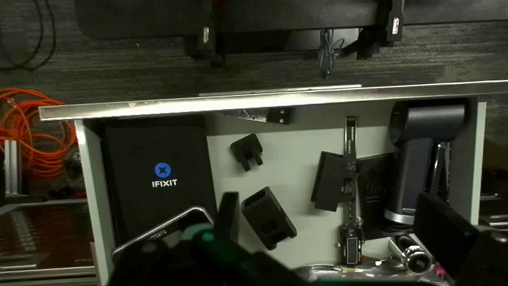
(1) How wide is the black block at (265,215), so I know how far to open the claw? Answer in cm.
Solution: About 4.9 cm, judging by the image.
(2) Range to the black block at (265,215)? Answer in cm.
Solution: 45.0 cm from the camera.
